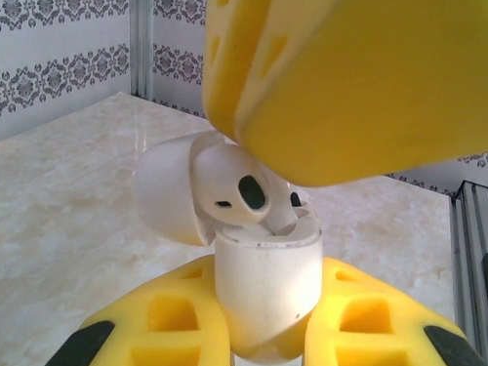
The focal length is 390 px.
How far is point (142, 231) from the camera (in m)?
0.48
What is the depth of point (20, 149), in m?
0.60
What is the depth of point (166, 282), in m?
0.08
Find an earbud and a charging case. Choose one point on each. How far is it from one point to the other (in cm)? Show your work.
Earbud: at (242, 187), depth ≈ 6.6 cm
Charging case: at (266, 290), depth ≈ 6.6 cm
Gap across the image ≈ 1.8 cm
Depth gap = 6.6 − 6.6 = 0.0 cm
Total distance = √(gap across the image² + depth gap²) = √(1.8² + 0.0²) = 1.8 cm
